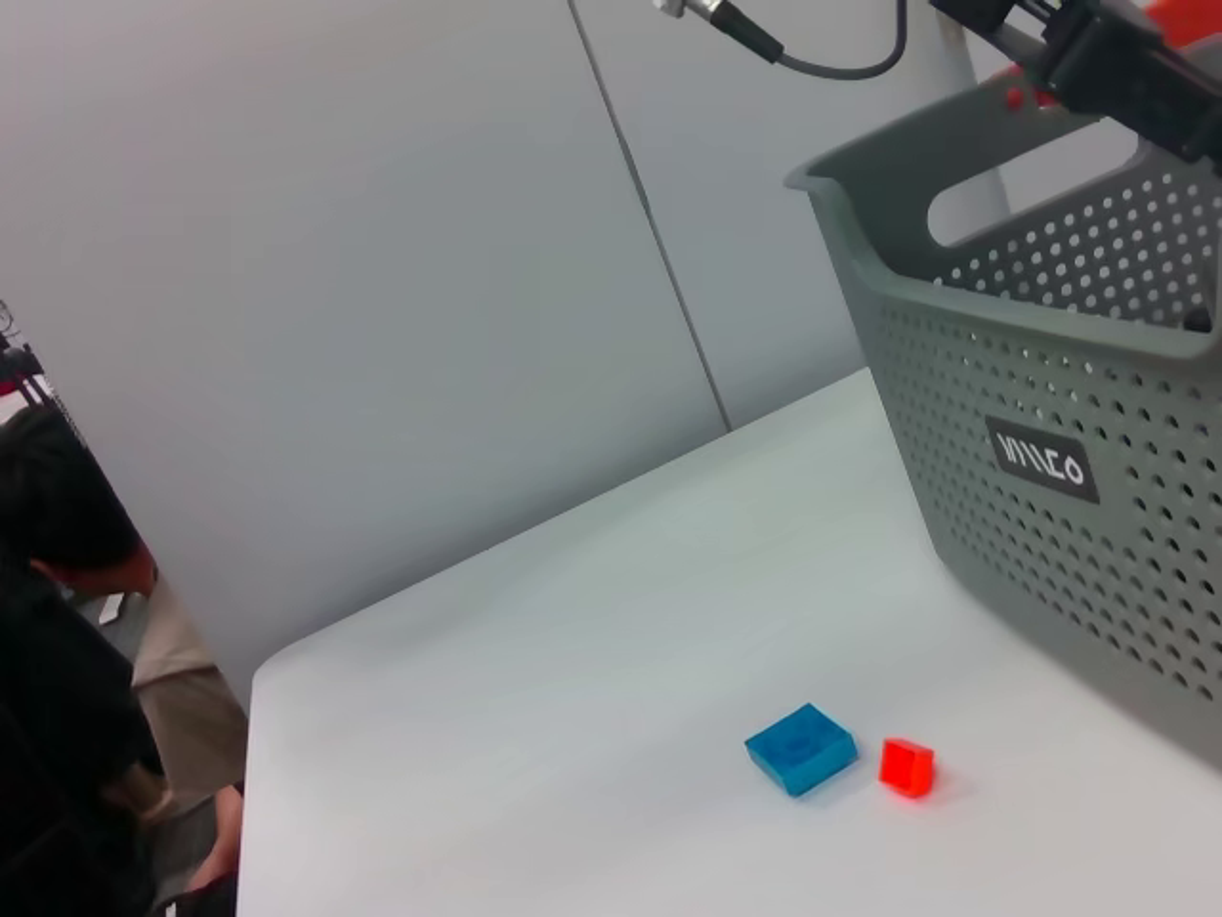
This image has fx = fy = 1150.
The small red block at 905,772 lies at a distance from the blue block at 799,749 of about 5 cm.
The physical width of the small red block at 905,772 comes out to 2 cm.
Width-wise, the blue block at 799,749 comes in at 3 cm.
